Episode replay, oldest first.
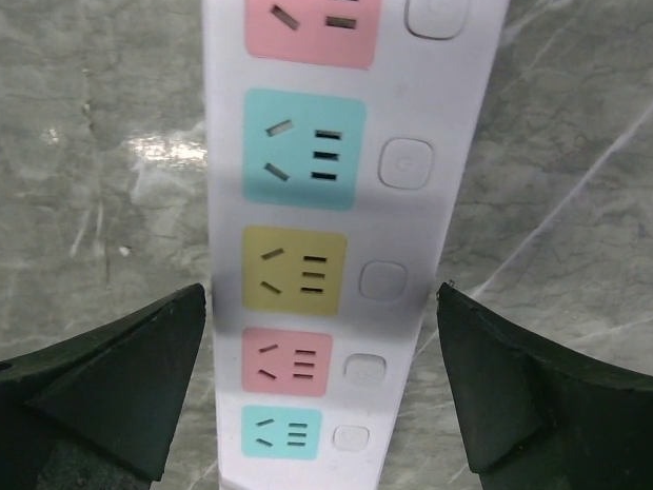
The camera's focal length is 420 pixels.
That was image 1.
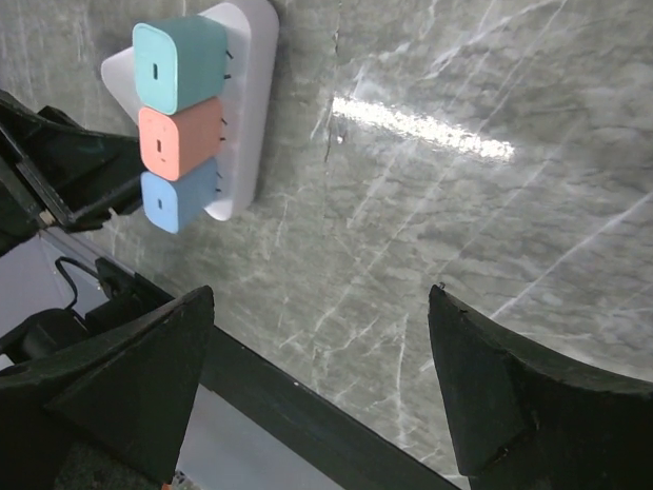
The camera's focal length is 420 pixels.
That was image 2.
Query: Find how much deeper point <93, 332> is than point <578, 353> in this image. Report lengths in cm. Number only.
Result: 25.2
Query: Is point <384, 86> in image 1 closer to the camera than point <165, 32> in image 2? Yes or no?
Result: Yes.
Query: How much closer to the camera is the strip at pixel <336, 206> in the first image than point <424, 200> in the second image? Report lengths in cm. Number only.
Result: 11.1
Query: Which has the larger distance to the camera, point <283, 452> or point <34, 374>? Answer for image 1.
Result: point <283, 452>
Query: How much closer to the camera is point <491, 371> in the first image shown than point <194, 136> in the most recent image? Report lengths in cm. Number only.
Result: 14.0
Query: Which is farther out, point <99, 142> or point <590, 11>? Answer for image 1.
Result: point <99, 142>
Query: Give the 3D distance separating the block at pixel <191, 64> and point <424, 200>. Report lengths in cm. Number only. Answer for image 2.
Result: 14.5
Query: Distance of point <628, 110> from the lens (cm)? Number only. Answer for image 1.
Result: 14.3
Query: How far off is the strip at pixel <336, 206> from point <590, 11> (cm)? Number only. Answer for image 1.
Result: 10.2
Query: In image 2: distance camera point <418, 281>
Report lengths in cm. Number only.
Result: 26.8
